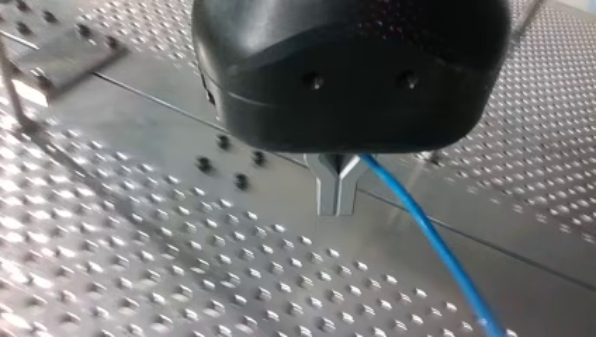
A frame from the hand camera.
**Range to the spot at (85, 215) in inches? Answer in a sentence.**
In this image, the depth of the spot at (85, 215) is roughly 10.3 inches.

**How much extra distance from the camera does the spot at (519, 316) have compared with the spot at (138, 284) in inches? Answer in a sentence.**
The extra depth of the spot at (519, 316) over the spot at (138, 284) is 1.7 inches.

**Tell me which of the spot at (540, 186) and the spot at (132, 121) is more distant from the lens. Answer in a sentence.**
Between the spot at (540, 186) and the spot at (132, 121), the greater distance from the camera belongs to the spot at (540, 186).

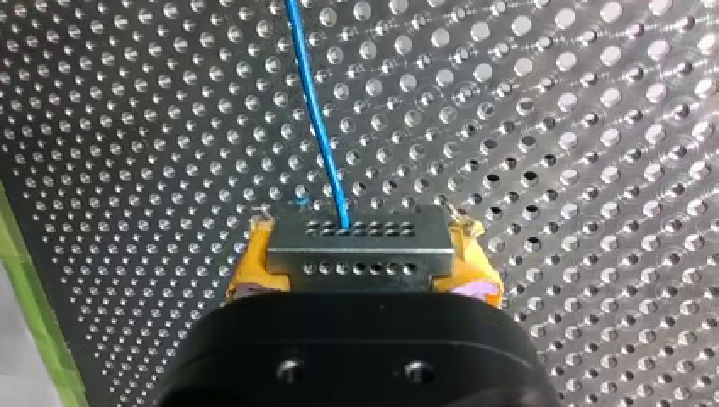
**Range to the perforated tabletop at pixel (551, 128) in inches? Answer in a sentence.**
In this image, the depth of the perforated tabletop at pixel (551, 128) is roughly 10.5 inches.

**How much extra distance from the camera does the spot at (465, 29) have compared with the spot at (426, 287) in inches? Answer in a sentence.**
The extra depth of the spot at (465, 29) over the spot at (426, 287) is 5.6 inches.

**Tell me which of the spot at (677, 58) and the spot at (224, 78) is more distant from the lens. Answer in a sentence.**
Between the spot at (677, 58) and the spot at (224, 78), the greater distance from the camera belongs to the spot at (224, 78).

